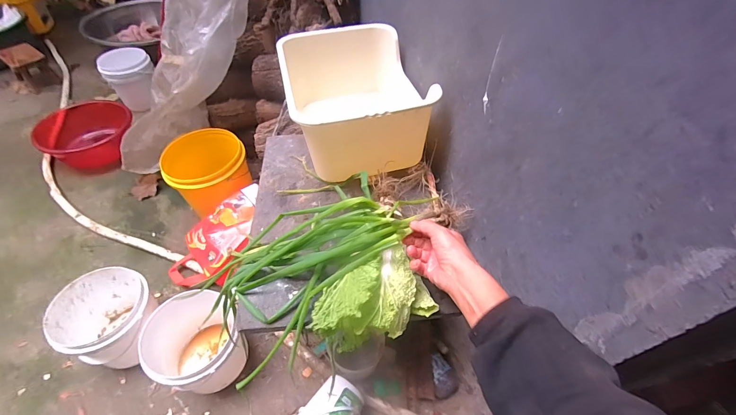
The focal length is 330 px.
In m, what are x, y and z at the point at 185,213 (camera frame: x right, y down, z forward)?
(-0.644, 0.023, 1.182)

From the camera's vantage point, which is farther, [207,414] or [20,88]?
[20,88]

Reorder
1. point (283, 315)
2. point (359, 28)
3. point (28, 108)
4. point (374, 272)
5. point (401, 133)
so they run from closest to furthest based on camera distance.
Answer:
point (374, 272)
point (283, 315)
point (401, 133)
point (359, 28)
point (28, 108)

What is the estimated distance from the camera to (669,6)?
0.268 metres

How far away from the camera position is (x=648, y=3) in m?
0.281

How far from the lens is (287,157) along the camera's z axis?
0.771 meters

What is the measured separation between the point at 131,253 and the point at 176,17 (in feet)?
2.492

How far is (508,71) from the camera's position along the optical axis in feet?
1.538

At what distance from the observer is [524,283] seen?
517mm

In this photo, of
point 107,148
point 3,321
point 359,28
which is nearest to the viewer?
point 359,28

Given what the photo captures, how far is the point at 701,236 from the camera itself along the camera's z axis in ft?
0.899

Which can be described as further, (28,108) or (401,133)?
(28,108)

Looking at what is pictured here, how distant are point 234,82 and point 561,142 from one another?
117.6 cm

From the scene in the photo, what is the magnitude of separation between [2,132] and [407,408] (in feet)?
6.103

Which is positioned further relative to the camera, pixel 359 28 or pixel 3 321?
pixel 3 321

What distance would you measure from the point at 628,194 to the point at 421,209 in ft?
1.183

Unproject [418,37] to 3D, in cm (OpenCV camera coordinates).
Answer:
(11.1, -37.4, 73.6)

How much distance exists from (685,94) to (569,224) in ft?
0.595

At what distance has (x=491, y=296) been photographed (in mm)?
394

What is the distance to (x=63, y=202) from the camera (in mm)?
1188

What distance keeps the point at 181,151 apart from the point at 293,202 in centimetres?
56.6

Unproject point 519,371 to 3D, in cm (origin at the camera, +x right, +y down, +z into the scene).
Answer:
(15.0, 16.3, 33.2)

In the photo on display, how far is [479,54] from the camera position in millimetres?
527
